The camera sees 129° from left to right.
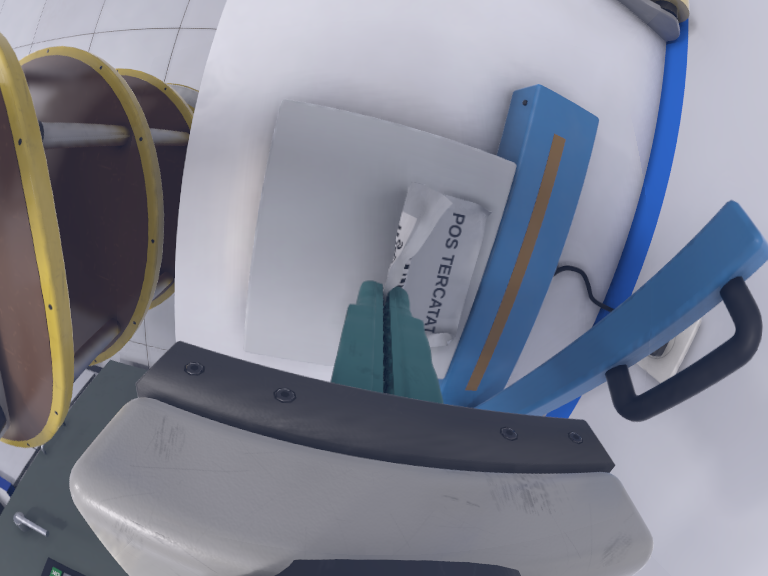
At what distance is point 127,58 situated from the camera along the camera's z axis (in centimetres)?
75.0

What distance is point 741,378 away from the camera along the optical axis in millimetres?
185

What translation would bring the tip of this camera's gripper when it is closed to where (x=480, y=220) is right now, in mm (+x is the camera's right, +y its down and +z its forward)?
(83, -65, 88)

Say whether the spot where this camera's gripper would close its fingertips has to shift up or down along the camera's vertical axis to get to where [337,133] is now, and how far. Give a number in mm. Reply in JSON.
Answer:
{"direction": "up", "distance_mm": 124}

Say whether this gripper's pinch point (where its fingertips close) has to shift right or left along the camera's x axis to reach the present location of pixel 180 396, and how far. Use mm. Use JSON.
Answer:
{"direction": "left", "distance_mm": 37}

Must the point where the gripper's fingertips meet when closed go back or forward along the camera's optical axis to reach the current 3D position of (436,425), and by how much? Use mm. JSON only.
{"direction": "back", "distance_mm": 117}

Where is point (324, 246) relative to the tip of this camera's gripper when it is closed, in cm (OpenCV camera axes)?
(-4.5, -4.2, 8.1)

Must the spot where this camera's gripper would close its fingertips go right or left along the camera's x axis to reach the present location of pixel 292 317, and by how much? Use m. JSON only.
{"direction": "left", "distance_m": 0.077}

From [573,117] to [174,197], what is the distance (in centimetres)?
69.0

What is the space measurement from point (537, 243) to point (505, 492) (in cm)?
28.2

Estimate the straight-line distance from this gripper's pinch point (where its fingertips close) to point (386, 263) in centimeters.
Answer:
9.9

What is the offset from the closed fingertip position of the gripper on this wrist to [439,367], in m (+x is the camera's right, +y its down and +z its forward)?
(0.057, 0.070, 0.142)

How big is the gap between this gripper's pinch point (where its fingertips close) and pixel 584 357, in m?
0.134

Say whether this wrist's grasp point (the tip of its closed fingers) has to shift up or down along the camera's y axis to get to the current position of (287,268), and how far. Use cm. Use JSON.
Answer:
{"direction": "up", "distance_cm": 2.5}

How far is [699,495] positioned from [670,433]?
81mm

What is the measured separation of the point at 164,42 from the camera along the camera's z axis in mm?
763

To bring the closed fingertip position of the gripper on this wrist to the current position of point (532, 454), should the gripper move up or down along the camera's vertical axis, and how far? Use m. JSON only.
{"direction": "down", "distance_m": 0.028}

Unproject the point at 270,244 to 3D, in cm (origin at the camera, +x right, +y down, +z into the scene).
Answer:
(-9.0, -3.5, 25.9)

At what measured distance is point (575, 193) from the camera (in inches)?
11.05

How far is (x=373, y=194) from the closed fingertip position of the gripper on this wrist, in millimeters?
108
